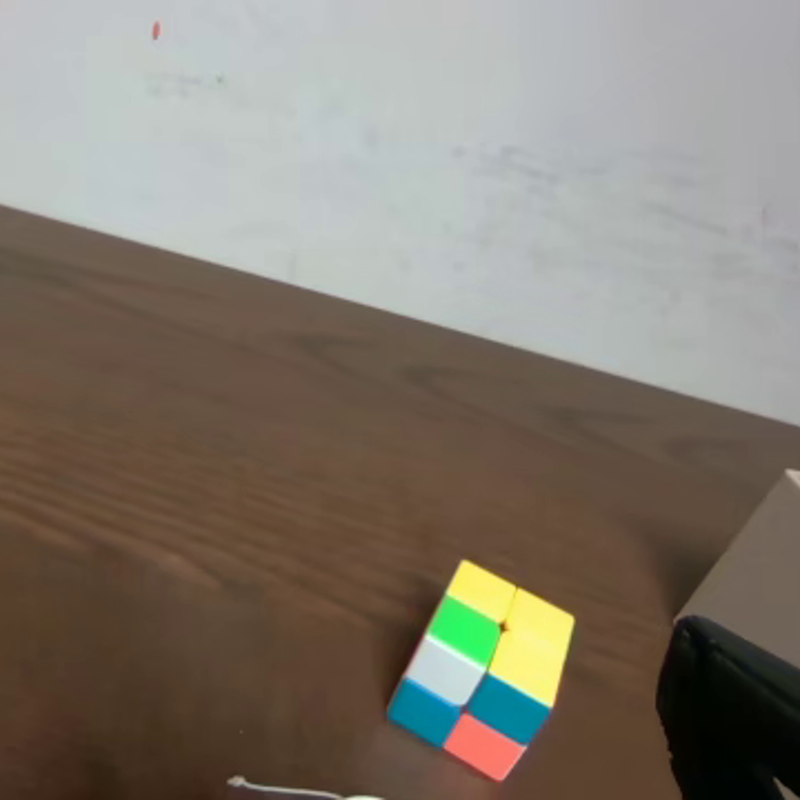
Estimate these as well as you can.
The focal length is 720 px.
> is the cube at 474,696 left of the jaws
1) No 2) Yes
1
> Say the depth of the cube at 474,696.
1) 13.7 centimeters 2) 7.2 centimeters 3) 26.0 centimeters
3
> Along the gripper frame's vertical axis, how far is the cube at 474,696 from where the gripper points?
1) up by 13.8 centimeters 2) down by 13.8 centimeters
2
